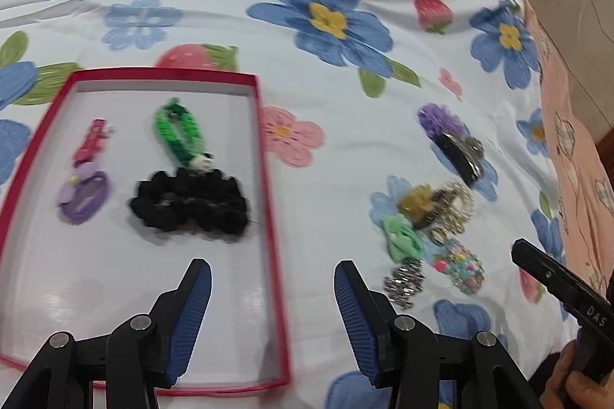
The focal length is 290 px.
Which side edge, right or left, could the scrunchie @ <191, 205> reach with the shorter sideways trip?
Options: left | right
left
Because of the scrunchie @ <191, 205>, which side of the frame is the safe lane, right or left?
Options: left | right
right
